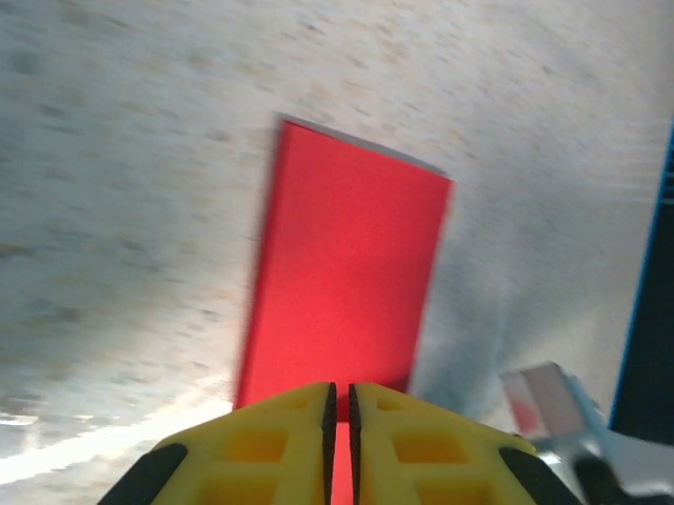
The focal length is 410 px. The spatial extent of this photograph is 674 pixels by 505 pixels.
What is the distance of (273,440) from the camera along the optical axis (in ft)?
0.231

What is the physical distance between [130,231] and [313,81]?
0.236ft

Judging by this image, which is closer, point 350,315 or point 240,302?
point 240,302

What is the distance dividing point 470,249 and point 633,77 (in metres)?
0.284

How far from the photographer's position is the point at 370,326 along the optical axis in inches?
6.59

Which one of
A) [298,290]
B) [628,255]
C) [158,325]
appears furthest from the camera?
[628,255]

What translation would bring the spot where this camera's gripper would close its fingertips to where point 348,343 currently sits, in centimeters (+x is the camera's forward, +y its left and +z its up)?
(6.7, -0.3, -0.2)

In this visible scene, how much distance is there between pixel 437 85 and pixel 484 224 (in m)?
0.083

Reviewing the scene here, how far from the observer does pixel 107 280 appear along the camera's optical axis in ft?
0.326

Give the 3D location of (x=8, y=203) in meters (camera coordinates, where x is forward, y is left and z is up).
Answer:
(0.084, 0.068, 0.010)

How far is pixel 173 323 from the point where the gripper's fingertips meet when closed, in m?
0.052

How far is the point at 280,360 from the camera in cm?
13.9

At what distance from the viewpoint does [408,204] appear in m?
0.169

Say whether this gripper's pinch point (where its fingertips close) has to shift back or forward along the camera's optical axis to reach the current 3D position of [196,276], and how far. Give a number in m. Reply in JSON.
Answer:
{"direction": "forward", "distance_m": 0.022}

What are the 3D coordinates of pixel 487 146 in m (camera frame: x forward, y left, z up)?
(0.209, -0.077, 0.054)

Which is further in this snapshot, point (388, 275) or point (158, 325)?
point (388, 275)

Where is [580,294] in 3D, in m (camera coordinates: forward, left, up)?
(0.368, -0.221, -0.038)

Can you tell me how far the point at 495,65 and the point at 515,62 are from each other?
22 mm

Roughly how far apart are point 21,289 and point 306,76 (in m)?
0.095

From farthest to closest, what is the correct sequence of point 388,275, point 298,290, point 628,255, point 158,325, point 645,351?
point 645,351 > point 628,255 > point 388,275 > point 298,290 > point 158,325

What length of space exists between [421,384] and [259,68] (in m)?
0.164

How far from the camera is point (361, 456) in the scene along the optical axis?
6.3 cm

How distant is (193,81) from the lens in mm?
105

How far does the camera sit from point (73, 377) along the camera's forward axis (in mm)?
98

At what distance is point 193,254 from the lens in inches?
4.45

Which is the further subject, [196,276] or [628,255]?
[628,255]

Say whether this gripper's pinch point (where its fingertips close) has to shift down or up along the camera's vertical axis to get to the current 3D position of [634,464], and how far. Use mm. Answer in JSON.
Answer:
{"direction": "down", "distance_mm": 29}
